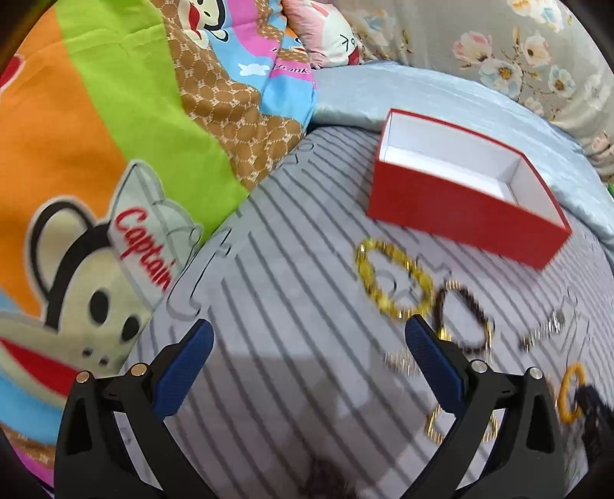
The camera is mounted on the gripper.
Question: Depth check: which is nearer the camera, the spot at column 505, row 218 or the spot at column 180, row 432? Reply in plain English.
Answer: Of the spot at column 505, row 218 and the spot at column 180, row 432, nearest the camera position is the spot at column 180, row 432.

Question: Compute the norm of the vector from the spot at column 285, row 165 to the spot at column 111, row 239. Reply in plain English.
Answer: The spot at column 111, row 239 lies at a distance from the spot at column 285, row 165 of about 22.6 cm.

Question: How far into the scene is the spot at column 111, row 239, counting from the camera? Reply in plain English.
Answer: The camera's distance to the spot at column 111, row 239 comes out to 12.8 cm.

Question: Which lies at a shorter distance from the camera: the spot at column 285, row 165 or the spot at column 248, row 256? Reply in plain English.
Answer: In the depth comparison of the spot at column 285, row 165 and the spot at column 248, row 256, the closer one is the spot at column 248, row 256.

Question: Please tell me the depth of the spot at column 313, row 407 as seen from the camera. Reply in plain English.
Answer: The spot at column 313, row 407 lies at roughly 12.5 cm from the camera.

